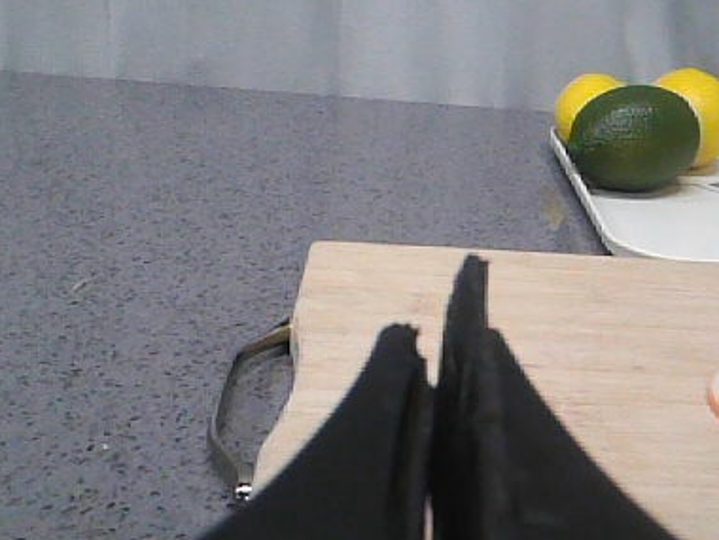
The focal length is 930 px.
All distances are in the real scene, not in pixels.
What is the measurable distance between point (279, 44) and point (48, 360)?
45.8 cm

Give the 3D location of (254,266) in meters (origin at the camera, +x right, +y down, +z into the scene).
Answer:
(-0.048, -0.002, 0.432)

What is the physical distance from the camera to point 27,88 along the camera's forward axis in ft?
2.384

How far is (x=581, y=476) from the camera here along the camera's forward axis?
8.0 centimetres

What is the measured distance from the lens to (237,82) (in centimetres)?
76.4

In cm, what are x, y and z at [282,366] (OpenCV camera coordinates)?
(-2.8, 3.5, 34.8)

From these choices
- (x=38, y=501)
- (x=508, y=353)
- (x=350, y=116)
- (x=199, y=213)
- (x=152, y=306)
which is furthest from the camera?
(x=350, y=116)

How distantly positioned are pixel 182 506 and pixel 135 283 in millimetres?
156

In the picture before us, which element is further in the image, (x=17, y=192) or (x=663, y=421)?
(x=17, y=192)

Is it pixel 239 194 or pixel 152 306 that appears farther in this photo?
pixel 239 194

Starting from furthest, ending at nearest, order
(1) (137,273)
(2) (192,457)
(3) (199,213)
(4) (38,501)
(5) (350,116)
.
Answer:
1. (5) (350,116)
2. (3) (199,213)
3. (1) (137,273)
4. (2) (192,457)
5. (4) (38,501)

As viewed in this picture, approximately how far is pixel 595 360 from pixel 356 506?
267mm

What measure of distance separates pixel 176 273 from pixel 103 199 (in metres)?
0.109

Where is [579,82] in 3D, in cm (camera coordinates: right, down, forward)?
(15.1, -12.8, 61.8)

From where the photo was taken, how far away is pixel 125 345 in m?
0.357

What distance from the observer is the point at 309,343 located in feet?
1.084

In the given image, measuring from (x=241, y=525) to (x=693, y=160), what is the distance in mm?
531

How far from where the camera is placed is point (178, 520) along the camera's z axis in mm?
268

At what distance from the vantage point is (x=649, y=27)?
73.5 centimetres

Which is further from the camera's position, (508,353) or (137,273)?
(137,273)

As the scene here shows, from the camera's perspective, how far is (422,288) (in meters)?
0.376

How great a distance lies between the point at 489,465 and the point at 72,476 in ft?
0.744

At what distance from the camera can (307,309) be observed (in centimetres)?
35.6
